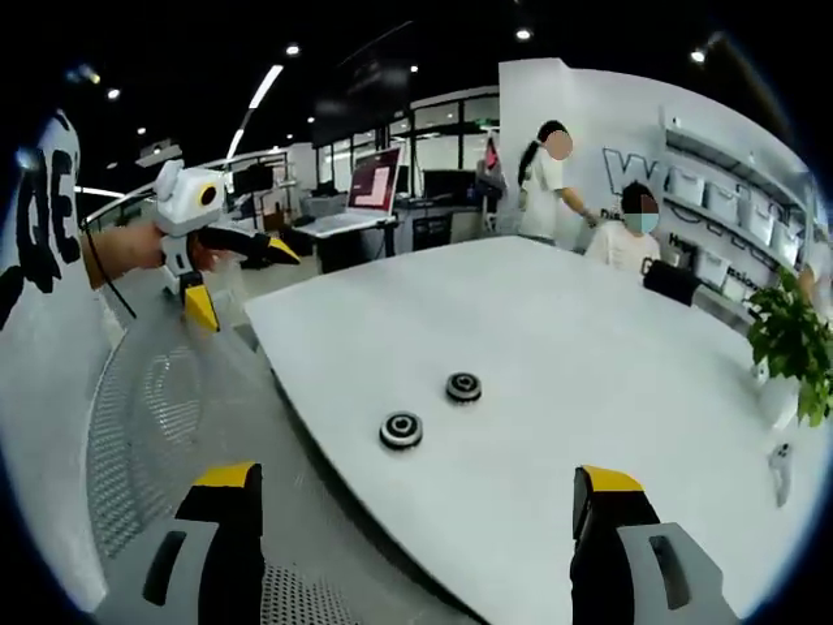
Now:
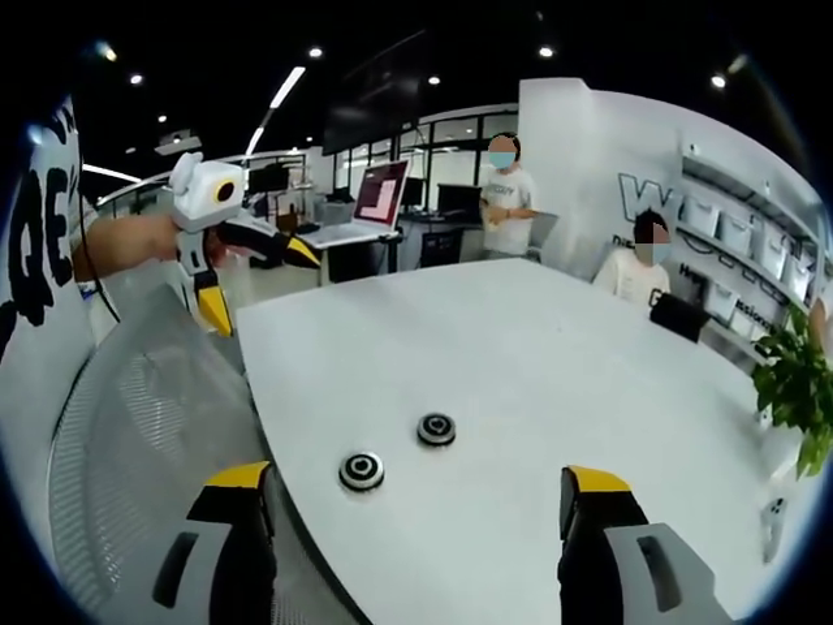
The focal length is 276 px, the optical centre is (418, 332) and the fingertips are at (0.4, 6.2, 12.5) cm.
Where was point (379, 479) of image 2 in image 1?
[418, 435]
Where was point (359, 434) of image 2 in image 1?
[391, 397]
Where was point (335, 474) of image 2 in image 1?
[375, 435]
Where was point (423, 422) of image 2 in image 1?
[451, 381]
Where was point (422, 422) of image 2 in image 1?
[450, 381]
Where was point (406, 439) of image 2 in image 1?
[436, 398]
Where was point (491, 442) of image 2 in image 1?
[513, 397]
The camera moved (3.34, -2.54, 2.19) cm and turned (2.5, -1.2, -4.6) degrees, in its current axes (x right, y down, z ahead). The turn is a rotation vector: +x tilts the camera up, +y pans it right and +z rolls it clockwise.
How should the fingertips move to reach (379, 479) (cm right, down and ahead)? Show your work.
In image 1: (418, 435)
Lens distortion: too large to triangulate
Depth by eye: about 22.8 cm
Right of the camera: about -3.6 cm
Down from the camera: about 13.5 cm
Offset = (right, down, depth) - fingertips = (-3.6, 13.5, 22.8) - (0.4, 6.2, 12.5) = (-4.0, 7.3, 10.3) cm
Is that point where the fingertips would close? no
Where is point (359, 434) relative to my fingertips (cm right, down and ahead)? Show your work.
In image 1: (391, 397)
Lens distortion: too large to triangulate
Depth by eye: about 29.2 cm
Right of the camera: about -6.6 cm
Down from the camera: about 11.5 cm
Offset = (right, down, depth) - fingertips = (-6.6, 11.5, 29.2) - (0.4, 6.2, 12.5) = (-7.0, 5.3, 16.7) cm
Is that point where the fingertips would close? no
